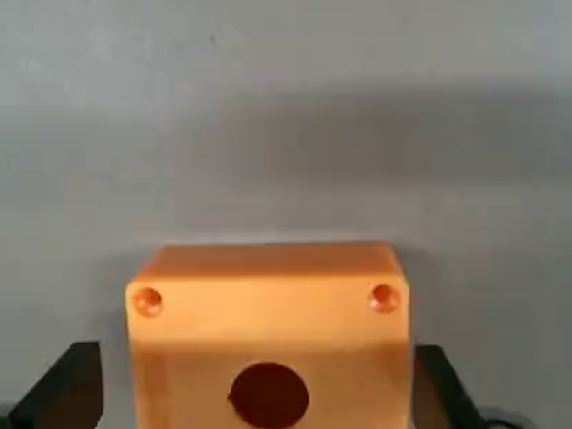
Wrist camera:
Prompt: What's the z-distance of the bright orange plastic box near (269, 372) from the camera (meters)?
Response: 0.157 m.

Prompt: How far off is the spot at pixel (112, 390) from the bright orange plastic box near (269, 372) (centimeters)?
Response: 6.6 cm.

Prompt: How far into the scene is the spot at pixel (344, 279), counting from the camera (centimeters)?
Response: 14.5 cm.

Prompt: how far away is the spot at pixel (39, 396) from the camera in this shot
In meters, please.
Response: 0.114 m.

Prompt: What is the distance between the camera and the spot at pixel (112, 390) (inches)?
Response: 7.5 in.

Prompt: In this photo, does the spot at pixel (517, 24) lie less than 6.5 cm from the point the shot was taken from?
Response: No.

